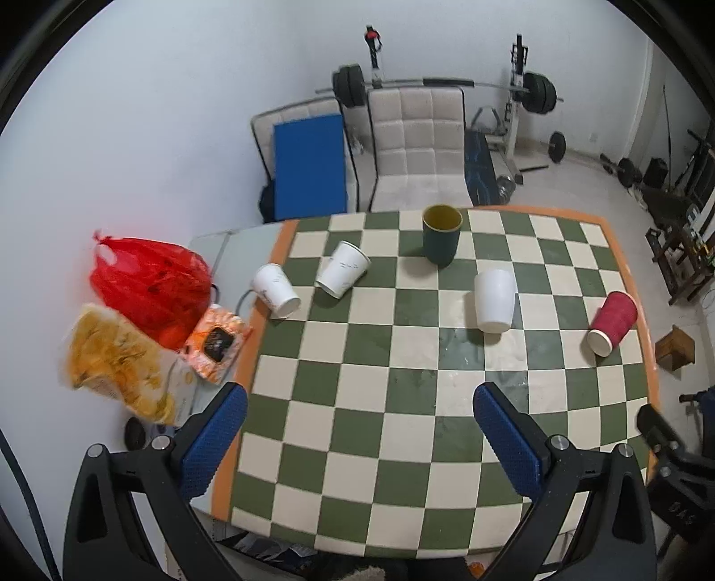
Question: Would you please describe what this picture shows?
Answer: Two robot grippers reach over a checkered table with several cups on it, with chairs and a barbell behind it and some bags off to the left.

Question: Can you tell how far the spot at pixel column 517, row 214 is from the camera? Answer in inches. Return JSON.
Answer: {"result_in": 21.7}

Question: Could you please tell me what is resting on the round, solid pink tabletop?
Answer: The tabletop is actually green and cream checkered.

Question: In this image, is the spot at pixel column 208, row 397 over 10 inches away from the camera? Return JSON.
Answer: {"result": true}

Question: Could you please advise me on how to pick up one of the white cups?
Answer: Grip its sides gently to avoid crushing it.

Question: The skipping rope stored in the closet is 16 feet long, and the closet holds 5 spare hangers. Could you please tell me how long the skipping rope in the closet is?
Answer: The skipping rope is 16 feet long.

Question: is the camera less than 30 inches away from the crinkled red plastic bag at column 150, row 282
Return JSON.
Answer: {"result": true}

